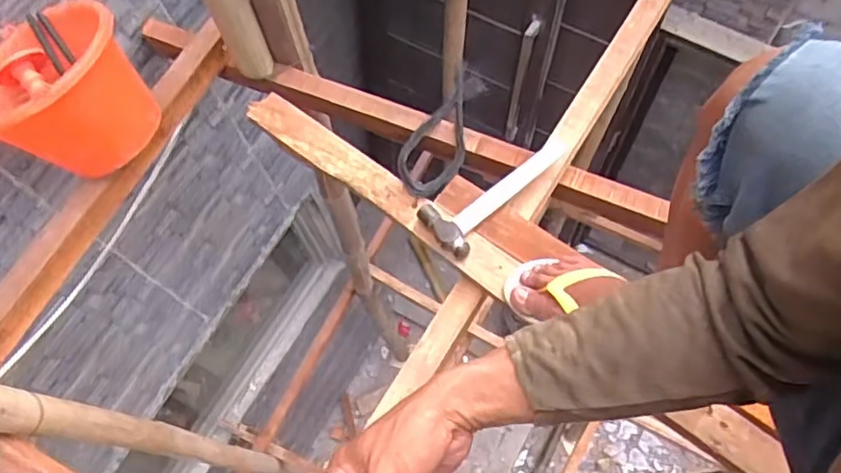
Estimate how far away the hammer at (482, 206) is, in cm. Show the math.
Edges: (553, 138), (445, 249)
Actual size parallel to the image plane ≈ 21.9 cm
Apparent size = √((553 - 445)² + (249 - 138)²) = 155 px
Focal length ≈ 630 px
Distance = focal length × actual size / apparent size = 630 × 21.9 / 155 = 89.0 cm
